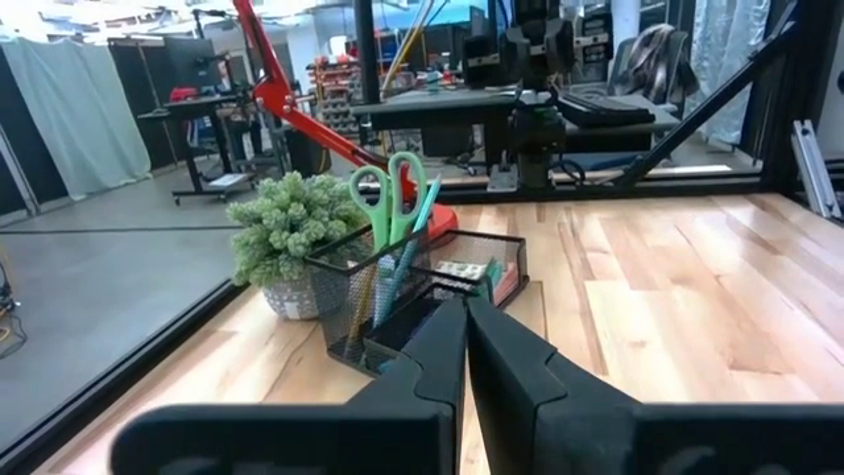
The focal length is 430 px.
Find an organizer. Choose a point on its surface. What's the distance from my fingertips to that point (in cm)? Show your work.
Where the fingertips would meet: pixel (465, 315), depth ~ 11.0 cm
Organizer: pixel (352, 272), depth ~ 33.8 cm
Forward = object depth - fingertip depth = 33.8 - 11.0 = 22.8 cm
Right of the fingertips ~ -6.8 cm
Down from the fingertips ~ 0.6 cm
Straight-line distance = sqrt(forward**2 + right**2 + down**2) = sqrt(22.8**2 + (-6.8)**2 + 0.6**2) = 23.8 cm
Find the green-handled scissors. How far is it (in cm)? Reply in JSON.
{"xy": [393, 222], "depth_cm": 39.5}
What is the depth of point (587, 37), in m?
0.510
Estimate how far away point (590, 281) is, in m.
0.453
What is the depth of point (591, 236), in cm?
54.7
